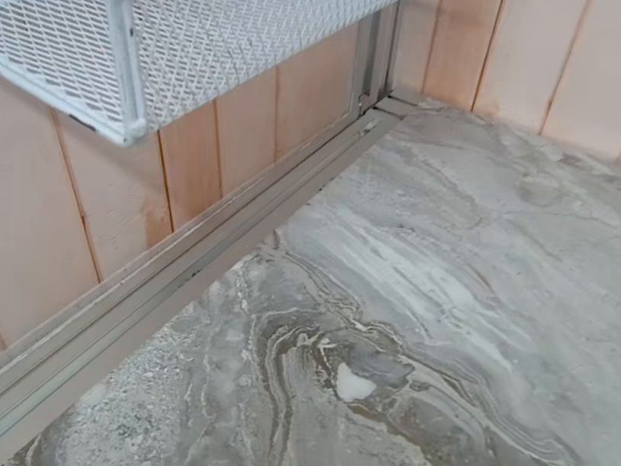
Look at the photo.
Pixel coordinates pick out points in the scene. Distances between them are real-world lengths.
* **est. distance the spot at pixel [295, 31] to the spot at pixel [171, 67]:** 6 centimeters
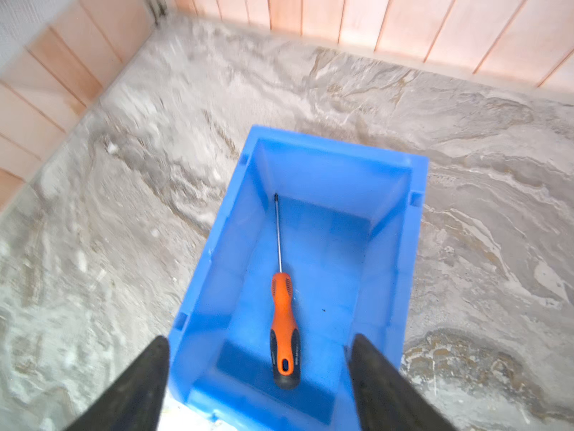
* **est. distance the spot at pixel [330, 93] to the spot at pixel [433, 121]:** 14 centimeters
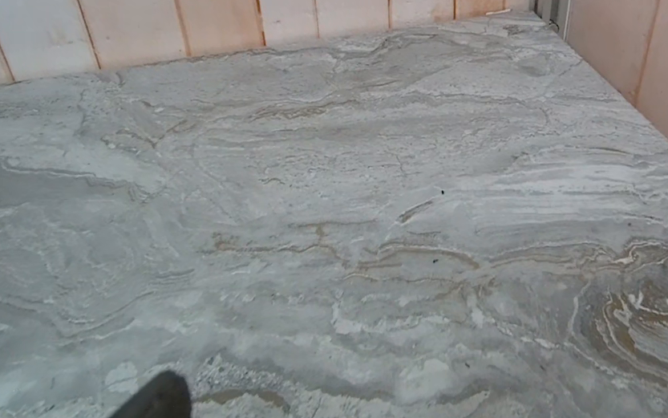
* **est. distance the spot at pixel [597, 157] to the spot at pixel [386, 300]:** 16 centimeters
